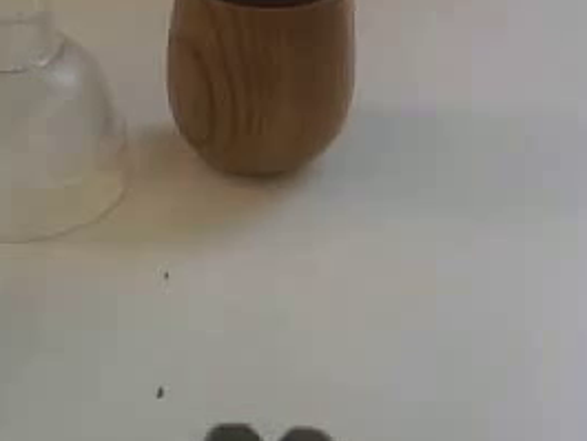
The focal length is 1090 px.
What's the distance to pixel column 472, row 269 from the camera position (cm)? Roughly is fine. 41 cm
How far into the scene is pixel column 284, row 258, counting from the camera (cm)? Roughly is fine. 41 cm
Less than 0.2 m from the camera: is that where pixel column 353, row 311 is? no
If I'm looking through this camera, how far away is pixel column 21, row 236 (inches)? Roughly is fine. 16 in
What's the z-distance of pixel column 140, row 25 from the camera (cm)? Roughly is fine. 55 cm
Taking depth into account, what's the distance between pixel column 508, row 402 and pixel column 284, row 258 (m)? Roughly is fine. 0.10 m
